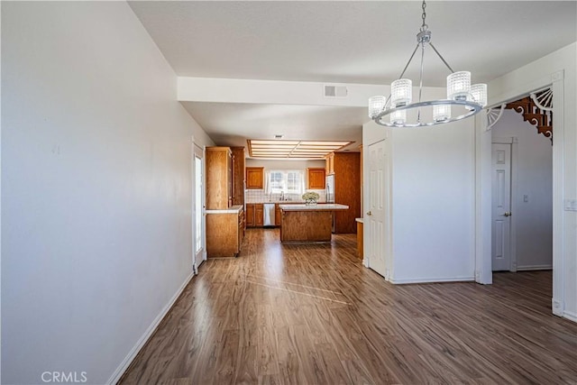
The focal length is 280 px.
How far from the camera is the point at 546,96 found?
3.14m

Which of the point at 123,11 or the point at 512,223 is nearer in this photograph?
the point at 123,11

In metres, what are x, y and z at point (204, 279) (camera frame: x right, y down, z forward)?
(-1.22, 1.26, 4.07)

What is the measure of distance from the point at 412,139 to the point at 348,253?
2.80 meters

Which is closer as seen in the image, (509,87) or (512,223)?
(509,87)

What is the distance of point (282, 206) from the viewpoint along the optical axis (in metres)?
6.80

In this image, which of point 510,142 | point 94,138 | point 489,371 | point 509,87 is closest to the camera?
point 94,138

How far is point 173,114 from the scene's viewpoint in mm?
3324

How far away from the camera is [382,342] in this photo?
2367 millimetres

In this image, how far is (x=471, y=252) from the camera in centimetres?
396

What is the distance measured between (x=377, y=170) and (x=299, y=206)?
3.01 meters

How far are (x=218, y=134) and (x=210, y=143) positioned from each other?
0.48 meters

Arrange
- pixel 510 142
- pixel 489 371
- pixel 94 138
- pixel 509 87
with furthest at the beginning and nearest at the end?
pixel 510 142 > pixel 509 87 > pixel 489 371 > pixel 94 138

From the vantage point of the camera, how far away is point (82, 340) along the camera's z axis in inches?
60.2

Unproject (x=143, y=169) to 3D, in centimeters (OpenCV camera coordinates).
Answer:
(-122, -19, 238)

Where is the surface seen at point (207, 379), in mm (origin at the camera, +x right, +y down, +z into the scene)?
(-547, 1265, 1914)

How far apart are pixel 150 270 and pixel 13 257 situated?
149cm

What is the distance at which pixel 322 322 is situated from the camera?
8.96 ft

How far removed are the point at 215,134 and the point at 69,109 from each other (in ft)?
14.4

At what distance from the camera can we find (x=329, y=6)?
2.18 meters

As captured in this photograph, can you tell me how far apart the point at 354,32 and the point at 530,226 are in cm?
431

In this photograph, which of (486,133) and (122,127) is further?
(486,133)

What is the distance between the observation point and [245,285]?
382 centimetres
